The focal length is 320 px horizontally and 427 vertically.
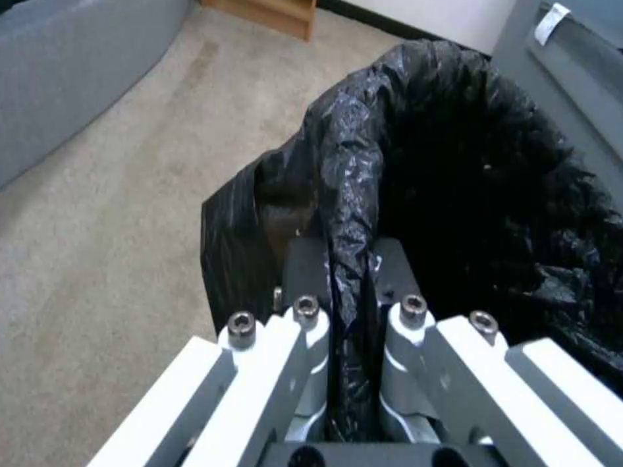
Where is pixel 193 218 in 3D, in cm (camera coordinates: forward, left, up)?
(61.1, 22.4, 2.2)

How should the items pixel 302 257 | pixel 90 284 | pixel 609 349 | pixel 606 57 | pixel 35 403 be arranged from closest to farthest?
pixel 302 257
pixel 609 349
pixel 35 403
pixel 90 284
pixel 606 57

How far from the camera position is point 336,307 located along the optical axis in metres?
0.091

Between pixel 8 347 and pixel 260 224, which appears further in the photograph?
pixel 8 347

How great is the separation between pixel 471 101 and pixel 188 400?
0.171 m

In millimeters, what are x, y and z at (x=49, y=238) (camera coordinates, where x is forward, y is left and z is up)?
(516, 427, -6)

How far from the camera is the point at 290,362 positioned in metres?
0.068

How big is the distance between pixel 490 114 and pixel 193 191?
1.895 feet

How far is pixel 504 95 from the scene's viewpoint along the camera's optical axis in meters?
0.174

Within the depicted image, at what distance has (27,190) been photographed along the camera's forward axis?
55.4 centimetres

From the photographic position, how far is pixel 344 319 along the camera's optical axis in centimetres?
8.9

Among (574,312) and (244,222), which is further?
(574,312)

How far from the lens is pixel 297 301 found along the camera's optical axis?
0.262 feet

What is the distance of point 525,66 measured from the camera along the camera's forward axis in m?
1.182

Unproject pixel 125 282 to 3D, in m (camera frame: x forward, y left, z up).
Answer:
(0.507, 0.296, -0.059)

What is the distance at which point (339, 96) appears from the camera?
12.3cm

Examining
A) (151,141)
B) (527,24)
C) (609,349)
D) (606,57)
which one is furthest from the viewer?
(527,24)

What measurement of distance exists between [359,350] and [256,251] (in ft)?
0.205

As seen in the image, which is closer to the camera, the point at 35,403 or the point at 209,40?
the point at 35,403

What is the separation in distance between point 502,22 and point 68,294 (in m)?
1.694

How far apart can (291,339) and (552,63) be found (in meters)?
1.323

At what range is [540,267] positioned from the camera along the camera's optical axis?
0.210 meters

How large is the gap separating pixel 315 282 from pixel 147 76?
2.966 feet
